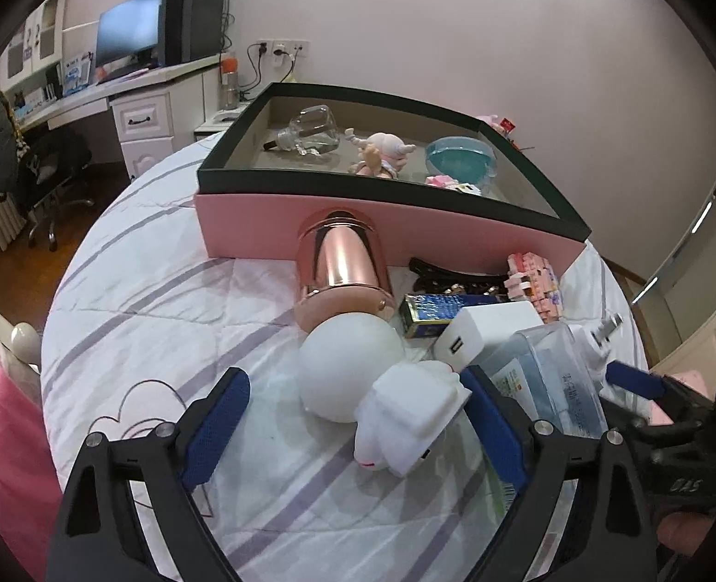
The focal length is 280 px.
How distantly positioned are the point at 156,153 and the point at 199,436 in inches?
46.26

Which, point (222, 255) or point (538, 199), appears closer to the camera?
point (222, 255)

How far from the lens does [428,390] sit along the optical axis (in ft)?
0.28

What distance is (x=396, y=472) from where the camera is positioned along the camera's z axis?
83 millimetres

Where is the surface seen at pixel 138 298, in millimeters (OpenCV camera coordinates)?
(-123, 4, 125)

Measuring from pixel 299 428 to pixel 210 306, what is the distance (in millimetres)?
77

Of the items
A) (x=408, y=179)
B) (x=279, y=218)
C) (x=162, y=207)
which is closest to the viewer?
(x=279, y=218)

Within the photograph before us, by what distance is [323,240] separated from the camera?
13.0 centimetres

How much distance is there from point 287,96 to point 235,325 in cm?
28.2

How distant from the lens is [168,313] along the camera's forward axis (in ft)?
0.41

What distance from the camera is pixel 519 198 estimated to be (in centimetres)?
25.5

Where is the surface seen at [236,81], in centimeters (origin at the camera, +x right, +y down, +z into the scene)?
(-55.0, -96.4, 95.5)

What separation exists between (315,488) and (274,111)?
0.35 m

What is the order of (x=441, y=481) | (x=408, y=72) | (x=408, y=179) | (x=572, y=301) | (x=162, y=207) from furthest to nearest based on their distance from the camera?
(x=408, y=72), (x=408, y=179), (x=572, y=301), (x=162, y=207), (x=441, y=481)

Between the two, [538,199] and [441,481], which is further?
[538,199]

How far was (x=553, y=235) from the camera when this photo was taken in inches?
6.60

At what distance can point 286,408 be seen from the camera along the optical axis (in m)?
0.11

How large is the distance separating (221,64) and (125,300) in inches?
52.71

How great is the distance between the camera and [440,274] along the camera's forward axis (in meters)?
0.17

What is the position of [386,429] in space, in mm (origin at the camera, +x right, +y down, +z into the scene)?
(9, 44, 82)

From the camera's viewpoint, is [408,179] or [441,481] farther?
[408,179]

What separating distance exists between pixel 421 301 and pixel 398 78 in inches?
52.39

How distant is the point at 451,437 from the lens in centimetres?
11.6
